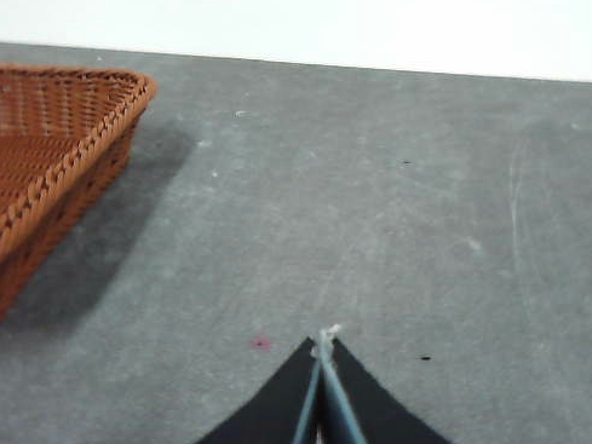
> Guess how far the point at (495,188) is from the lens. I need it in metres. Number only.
0.447
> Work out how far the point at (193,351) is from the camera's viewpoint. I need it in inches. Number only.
11.3
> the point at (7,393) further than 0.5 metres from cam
Nope.
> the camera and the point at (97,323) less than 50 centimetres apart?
Yep.
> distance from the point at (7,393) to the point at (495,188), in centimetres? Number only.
36.9
